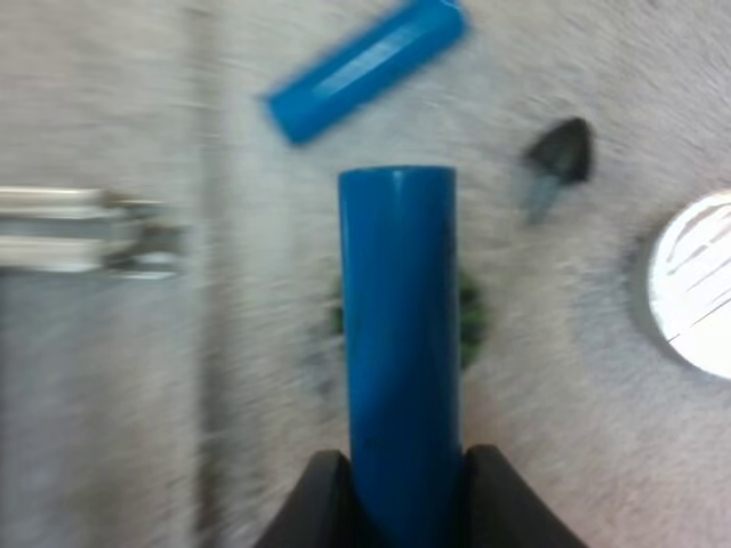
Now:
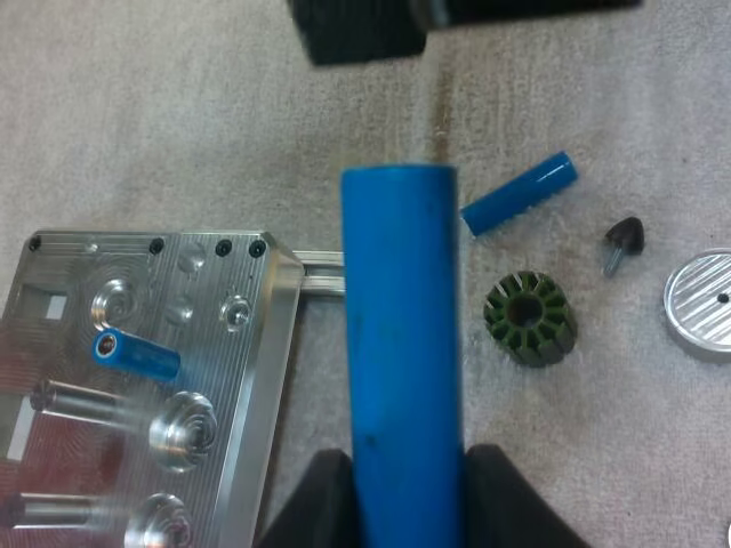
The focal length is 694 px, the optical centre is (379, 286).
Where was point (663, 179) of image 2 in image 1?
[616, 39]
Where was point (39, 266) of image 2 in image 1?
out of view
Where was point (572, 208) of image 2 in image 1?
[462, 92]
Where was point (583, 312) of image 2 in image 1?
[490, 287]
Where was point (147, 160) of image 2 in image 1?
out of view
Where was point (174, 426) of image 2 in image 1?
out of view
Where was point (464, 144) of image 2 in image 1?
out of view
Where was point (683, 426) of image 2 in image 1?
[661, 475]
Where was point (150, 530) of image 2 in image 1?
out of view
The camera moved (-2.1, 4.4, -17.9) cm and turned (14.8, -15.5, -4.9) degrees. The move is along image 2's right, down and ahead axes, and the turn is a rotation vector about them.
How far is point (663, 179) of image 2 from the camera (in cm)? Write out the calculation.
Same point in image 1: (616, 39)
Lens distortion: small
Corrected for the turn = (616, 39) rotated by (-14.8, 15.5, 4.9) degrees = (848, 239)
Shift in x = 848 − 663 = 185 px
Pixels from centre = 848 − 379 = 469 px
Depth = (focal length × move right − pixels from centre × move ahead) / shift = (694 × (-2.1) − 469 × (-17.9)) / 185 = (-1457.4 − (-8395.1)) / 185 = 6937.7 / 185 = 37.5 cm
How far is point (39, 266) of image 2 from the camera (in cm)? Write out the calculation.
Same point in image 1: out of view, so can't triangulate
Depth by eye ≈ 43.6 cm
